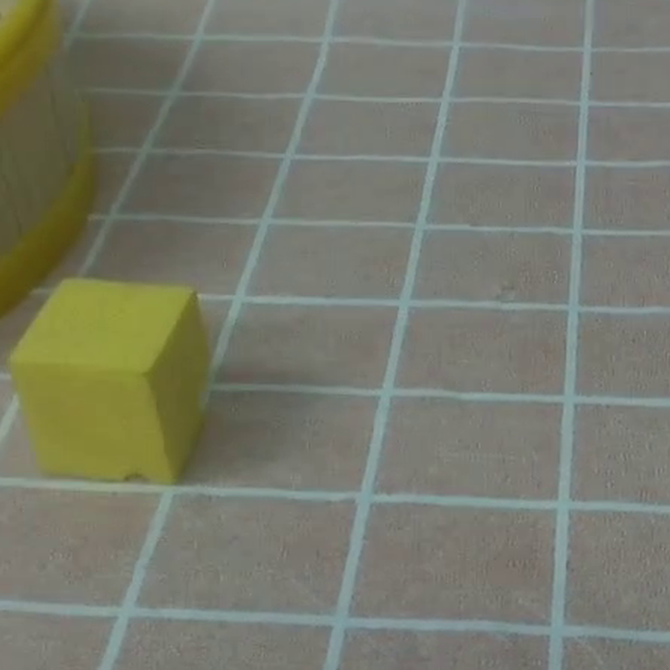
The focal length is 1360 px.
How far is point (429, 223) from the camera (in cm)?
41.7
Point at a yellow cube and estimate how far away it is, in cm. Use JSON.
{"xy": [110, 381], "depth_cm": 31.7}
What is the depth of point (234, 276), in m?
0.401
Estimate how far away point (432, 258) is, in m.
0.403
